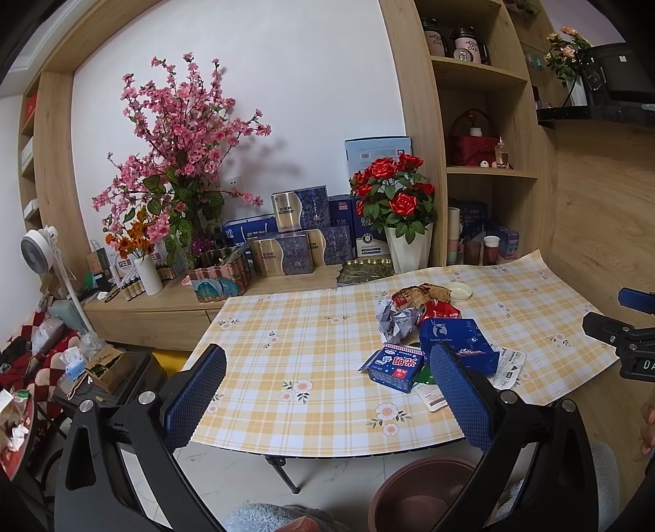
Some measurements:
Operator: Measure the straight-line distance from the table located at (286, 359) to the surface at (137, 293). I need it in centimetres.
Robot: 106.0 centimetres
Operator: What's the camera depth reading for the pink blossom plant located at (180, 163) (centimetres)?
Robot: 82.8 centimetres
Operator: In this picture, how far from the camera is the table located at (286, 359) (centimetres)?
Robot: 54.3 centimetres
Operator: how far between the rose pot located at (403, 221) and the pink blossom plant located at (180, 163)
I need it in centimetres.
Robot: 87.6 centimetres
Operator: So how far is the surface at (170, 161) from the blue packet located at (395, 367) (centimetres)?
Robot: 105.8 centimetres
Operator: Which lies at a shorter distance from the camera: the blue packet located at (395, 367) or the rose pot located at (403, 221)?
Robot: The blue packet
